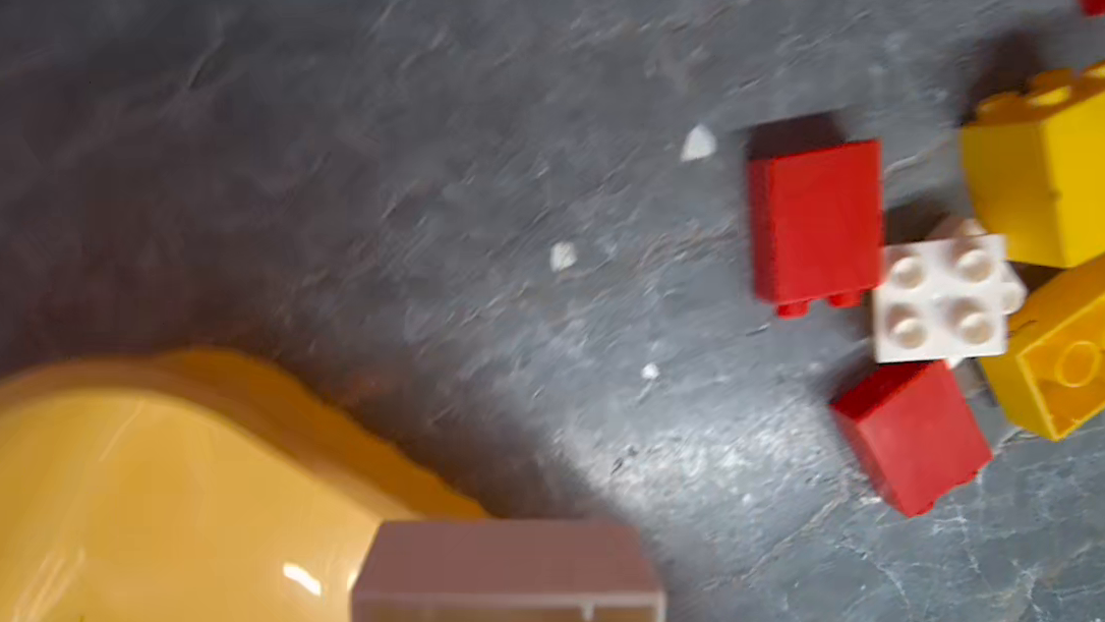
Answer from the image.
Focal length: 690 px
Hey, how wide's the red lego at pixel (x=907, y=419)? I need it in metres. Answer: Roughly 0.035 m.
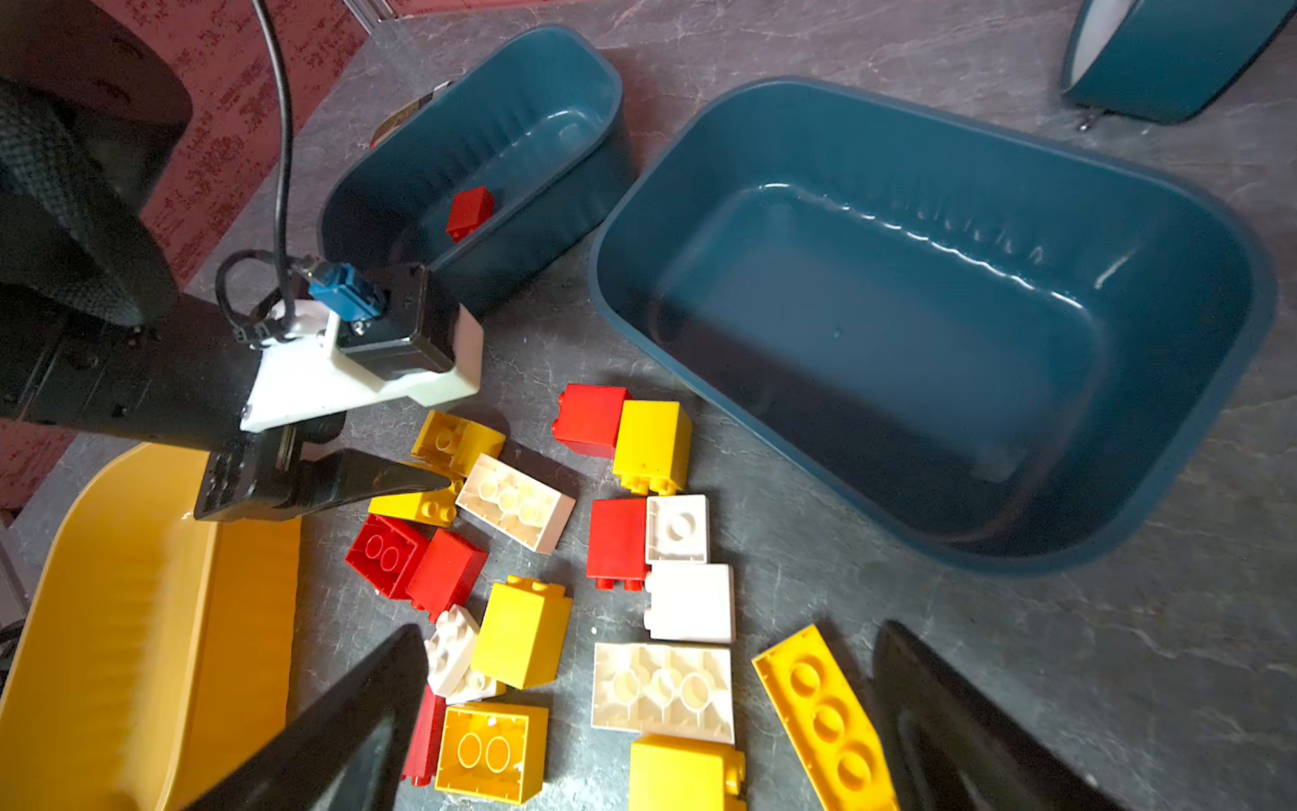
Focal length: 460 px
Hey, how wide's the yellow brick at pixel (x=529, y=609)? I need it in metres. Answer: Roughly 0.042 m.
